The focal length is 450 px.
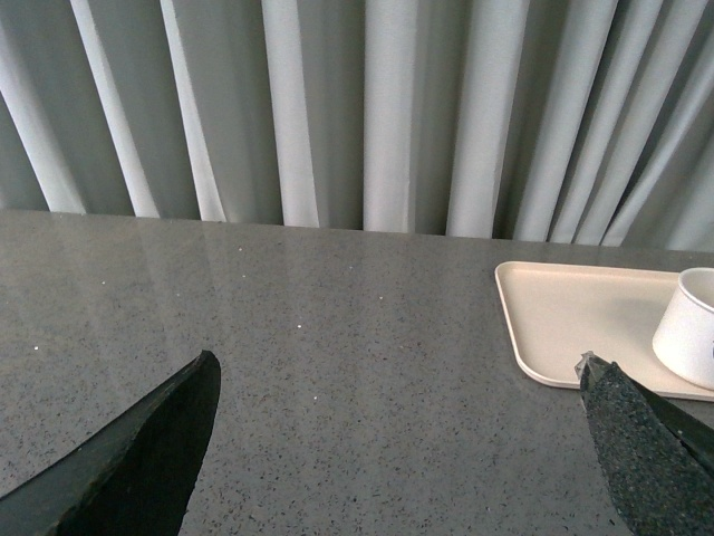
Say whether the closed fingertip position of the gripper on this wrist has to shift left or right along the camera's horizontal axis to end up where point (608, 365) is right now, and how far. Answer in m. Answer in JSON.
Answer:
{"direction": "right", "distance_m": 0.044}

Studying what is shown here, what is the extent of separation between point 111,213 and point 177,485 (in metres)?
0.83

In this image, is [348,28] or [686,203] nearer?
[348,28]

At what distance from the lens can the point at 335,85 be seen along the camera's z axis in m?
0.62

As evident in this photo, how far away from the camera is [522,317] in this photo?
51.3 cm

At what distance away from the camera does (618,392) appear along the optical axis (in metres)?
0.09

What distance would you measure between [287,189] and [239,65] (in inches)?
7.28

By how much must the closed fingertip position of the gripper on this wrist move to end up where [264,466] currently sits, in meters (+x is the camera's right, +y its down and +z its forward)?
(-0.080, 0.129, 0.246)

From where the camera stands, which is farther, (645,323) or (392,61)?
(392,61)

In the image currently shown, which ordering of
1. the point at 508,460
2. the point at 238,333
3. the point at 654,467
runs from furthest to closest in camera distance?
the point at 238,333
the point at 508,460
the point at 654,467

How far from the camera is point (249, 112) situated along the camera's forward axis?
65.6 centimetres

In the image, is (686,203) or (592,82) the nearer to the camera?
(592,82)

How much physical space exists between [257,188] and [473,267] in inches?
14.62

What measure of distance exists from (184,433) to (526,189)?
0.66 m

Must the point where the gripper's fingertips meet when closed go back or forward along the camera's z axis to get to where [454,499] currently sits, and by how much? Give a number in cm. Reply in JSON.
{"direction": "forward", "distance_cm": 22.4}

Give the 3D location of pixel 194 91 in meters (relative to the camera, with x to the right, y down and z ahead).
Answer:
(-0.215, -0.245, 0.590)

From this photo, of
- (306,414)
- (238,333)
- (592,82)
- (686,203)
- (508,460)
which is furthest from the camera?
(686,203)

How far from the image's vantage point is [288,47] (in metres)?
0.56

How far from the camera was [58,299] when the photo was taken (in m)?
0.55

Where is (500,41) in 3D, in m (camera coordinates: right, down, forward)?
(0.175, -0.282, 0.535)

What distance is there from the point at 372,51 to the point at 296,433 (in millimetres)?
465

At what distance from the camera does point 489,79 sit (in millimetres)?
564

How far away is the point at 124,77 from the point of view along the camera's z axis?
0.61 meters

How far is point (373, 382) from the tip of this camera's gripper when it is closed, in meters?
0.33

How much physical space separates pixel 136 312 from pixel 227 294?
10.5 centimetres

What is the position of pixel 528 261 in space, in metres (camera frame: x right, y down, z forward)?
(0.244, -0.018, 0.630)

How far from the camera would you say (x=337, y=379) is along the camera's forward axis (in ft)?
1.41
